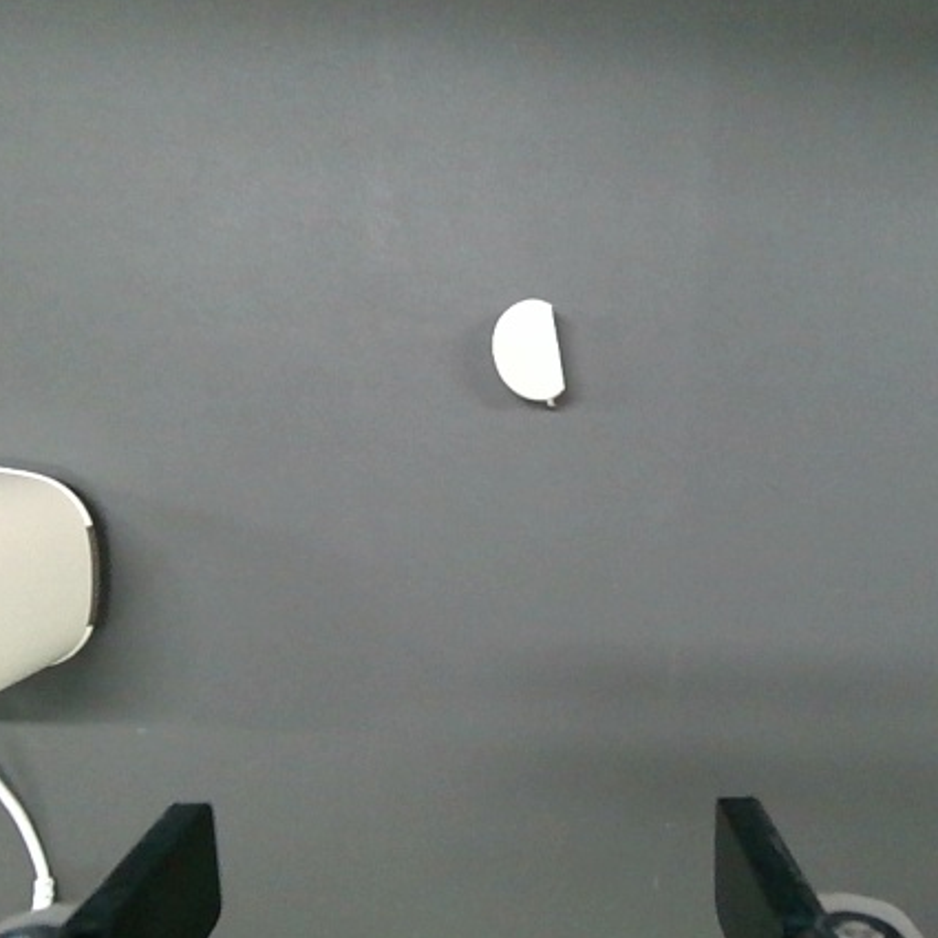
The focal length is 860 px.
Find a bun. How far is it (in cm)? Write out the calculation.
Pixel: (528, 352)
Opposite edges: (518, 300), (534, 403)
Size in the image = √((534 - 518)² + (403 - 300)²) = 104 px
Real size ≈ 6.8 cm
Depth = focal length × real size / size in the image = 860 × 6.8 / 104 = 56.2 cm
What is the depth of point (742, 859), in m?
0.13
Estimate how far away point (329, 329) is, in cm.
57.3
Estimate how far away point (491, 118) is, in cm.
55.1
